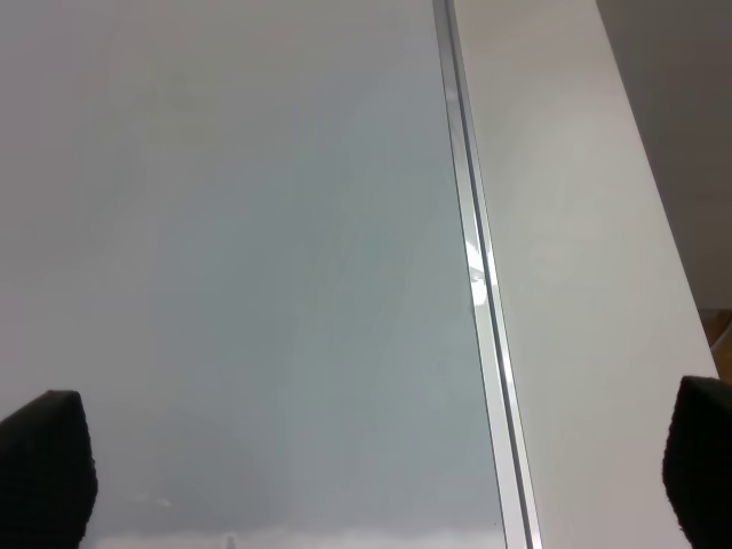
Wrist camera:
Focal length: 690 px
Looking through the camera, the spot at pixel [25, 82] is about 0.492 meters away.
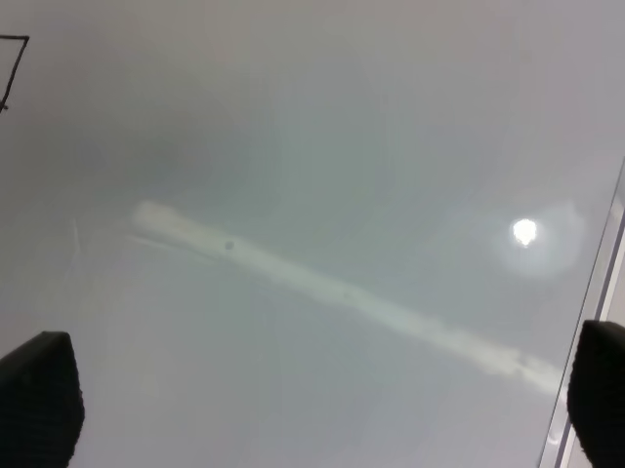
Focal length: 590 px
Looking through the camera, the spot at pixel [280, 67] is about 0.415 meters away.
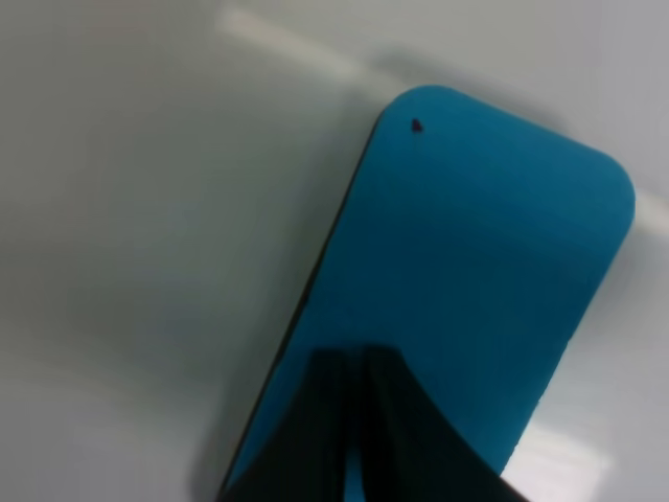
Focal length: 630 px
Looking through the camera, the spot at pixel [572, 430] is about 0.135 meters away.
